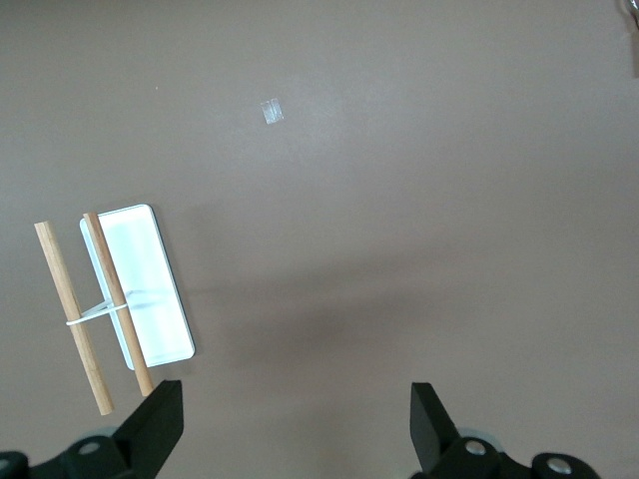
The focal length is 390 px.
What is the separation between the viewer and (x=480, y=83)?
1.735 ft

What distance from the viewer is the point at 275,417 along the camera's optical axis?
607mm

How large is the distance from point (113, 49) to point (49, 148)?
16.6 cm

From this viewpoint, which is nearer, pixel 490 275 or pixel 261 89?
pixel 261 89

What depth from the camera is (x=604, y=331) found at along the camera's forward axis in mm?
582

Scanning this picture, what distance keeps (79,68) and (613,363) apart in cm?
89.4

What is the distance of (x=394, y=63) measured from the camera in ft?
1.724

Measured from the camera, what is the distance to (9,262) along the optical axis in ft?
1.872

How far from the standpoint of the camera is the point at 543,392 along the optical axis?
598 mm

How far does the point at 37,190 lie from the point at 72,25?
0.233 meters

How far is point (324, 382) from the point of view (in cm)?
59.7

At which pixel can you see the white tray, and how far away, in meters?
(150, 299), 0.574 meters

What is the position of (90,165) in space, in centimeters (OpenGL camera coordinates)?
(-33.2, 11.2, -54.8)

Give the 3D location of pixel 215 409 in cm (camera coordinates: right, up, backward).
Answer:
(-16.9, -26.1, -60.5)

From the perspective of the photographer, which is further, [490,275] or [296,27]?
[490,275]

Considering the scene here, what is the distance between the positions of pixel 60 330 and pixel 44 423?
0.530 feet

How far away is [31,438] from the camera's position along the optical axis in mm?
617

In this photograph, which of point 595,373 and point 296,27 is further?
point 595,373
